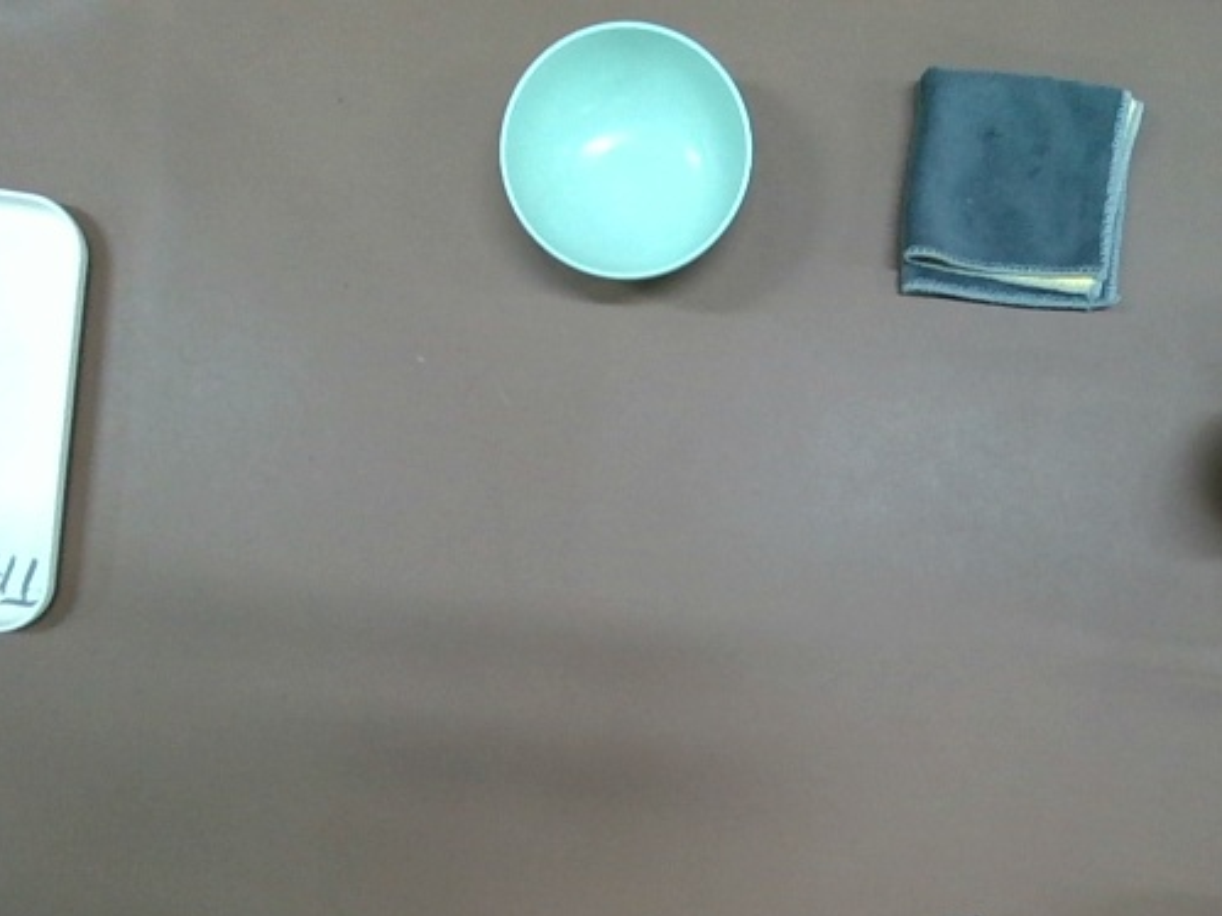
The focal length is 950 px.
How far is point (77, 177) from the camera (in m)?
0.570
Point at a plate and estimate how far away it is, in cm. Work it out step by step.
Pixel: (11, 246)
Edge pixels: (12, 192), (12, 630)
Size in the image = 630 - 192 = 438 px
Actual size ≈ 26.6 cm
Distance from the camera = focal length · actual size / size in the image = 950 · 26.6 / 438 = 57.7 cm
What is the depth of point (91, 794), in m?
0.593
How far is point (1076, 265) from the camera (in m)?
0.535
